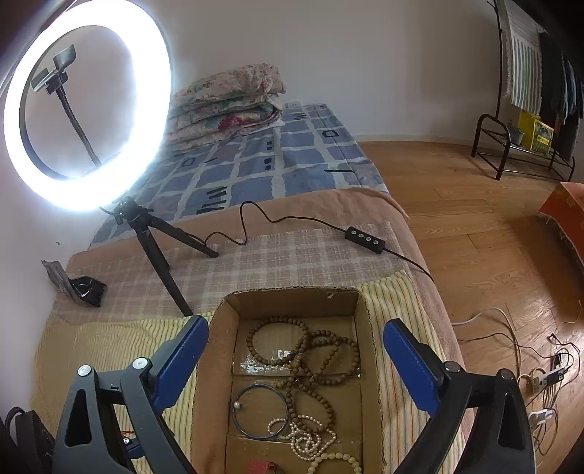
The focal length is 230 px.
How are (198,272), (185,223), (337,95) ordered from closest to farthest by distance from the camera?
(198,272) → (185,223) → (337,95)

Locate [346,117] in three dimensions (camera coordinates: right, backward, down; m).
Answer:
(0.351, -1.277, -0.914)

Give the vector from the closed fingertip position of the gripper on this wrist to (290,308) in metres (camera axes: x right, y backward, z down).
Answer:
(-0.005, -0.141, 0.031)

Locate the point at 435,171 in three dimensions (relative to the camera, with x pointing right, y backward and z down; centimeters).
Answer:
(82.5, -105.1, -47.6)

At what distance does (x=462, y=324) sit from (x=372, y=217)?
475mm

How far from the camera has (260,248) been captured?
0.389 m

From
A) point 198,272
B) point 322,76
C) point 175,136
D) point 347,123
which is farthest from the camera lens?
point 347,123

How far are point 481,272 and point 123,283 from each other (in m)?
1.089

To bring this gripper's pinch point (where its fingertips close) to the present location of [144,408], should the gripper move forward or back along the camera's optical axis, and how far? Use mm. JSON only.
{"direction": "back", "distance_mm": 86}

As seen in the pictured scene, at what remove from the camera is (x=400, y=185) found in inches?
39.35

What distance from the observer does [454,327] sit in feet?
1.695

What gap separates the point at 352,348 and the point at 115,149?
34.6 cm

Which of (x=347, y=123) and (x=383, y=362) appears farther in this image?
(x=347, y=123)

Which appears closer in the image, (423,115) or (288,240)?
(288,240)

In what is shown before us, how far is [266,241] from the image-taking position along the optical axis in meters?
0.398

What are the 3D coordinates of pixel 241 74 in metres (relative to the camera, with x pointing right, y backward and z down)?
(-0.214, -0.679, -0.728)

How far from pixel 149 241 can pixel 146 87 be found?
0.206 meters

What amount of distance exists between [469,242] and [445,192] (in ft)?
1.142

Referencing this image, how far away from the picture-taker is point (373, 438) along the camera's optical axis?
14.6 centimetres

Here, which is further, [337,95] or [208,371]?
[337,95]

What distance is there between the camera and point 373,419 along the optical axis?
0.522 ft

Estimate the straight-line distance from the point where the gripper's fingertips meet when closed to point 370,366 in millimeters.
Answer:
123

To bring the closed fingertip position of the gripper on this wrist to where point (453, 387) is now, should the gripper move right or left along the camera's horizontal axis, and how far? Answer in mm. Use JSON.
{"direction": "right", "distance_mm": 54}

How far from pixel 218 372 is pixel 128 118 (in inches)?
11.27

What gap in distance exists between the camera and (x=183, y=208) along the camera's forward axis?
22.23 inches

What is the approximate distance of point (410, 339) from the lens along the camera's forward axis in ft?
0.285

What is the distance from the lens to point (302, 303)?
0.262m
